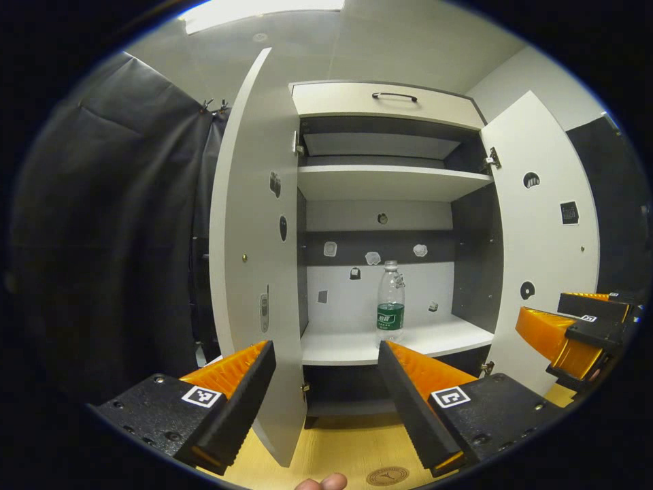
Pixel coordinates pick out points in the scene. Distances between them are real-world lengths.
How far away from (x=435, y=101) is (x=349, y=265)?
598 mm

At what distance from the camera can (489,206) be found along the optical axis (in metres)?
0.43

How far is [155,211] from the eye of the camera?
0.52m

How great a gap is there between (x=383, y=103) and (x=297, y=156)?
26.5cm

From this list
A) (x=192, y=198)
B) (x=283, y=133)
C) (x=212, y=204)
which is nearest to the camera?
(x=212, y=204)

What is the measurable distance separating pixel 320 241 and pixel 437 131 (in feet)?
1.63

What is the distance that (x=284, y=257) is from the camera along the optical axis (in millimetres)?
310

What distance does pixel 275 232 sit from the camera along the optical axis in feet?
0.88

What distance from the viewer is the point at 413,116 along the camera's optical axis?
39.6cm

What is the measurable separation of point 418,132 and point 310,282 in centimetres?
58.1

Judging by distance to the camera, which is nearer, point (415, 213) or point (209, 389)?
point (209, 389)

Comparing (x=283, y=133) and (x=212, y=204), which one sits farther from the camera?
(x=283, y=133)

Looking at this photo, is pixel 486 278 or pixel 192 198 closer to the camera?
pixel 486 278

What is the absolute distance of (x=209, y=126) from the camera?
2.435 feet

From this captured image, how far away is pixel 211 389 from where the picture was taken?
6.9 centimetres

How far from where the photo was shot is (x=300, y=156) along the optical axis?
1.427ft

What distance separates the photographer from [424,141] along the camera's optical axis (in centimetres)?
52.5

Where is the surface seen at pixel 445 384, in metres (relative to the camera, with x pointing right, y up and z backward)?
(0.056, -0.075, -0.070)

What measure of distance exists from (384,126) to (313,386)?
81.1 cm

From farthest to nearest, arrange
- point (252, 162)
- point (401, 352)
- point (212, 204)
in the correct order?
point (252, 162) > point (212, 204) > point (401, 352)

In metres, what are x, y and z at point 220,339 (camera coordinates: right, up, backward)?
(-0.081, -0.081, -0.137)

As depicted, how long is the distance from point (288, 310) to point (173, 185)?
0.65 meters

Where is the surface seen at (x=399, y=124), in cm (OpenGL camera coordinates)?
(17.8, 33.5, -43.6)
